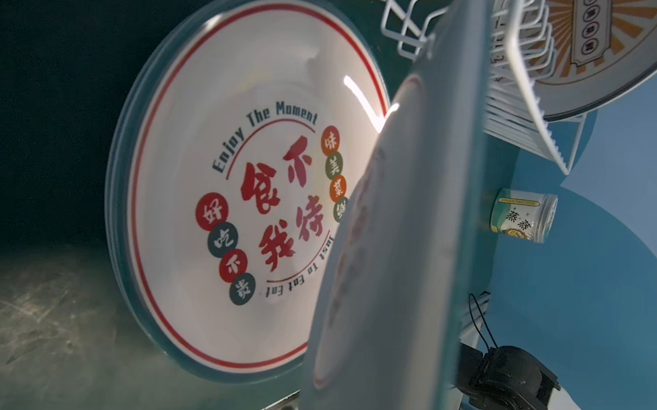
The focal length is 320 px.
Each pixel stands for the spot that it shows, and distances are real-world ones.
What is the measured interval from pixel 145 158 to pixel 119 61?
42 mm

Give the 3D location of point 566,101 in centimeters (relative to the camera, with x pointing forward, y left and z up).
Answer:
(31.1, -21.4, 8.5)

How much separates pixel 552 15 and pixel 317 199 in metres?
0.306

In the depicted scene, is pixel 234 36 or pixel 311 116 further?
pixel 311 116

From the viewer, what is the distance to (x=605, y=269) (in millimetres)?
643

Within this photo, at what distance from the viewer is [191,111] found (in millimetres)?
138

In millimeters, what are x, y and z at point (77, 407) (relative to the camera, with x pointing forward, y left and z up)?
(133, 119, -89)

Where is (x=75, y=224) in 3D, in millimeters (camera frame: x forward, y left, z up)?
(124, 105, -8)

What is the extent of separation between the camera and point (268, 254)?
0.191 meters

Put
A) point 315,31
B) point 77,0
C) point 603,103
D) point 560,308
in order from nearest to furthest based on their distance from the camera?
point 77,0, point 315,31, point 603,103, point 560,308

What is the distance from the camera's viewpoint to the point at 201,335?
15.4 centimetres

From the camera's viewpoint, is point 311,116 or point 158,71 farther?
point 311,116

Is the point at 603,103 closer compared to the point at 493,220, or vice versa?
the point at 603,103

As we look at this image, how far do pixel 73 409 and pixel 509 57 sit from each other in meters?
0.237

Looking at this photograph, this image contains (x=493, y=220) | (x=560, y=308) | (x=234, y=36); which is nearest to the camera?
(x=234, y=36)

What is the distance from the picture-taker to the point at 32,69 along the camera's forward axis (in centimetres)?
10.9

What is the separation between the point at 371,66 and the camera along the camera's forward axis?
0.215 m

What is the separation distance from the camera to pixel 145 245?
123mm

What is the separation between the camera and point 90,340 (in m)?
0.133

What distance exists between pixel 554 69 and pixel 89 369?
427mm

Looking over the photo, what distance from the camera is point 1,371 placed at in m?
0.111

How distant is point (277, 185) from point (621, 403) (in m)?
0.821

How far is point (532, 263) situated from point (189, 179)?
77.6 centimetres
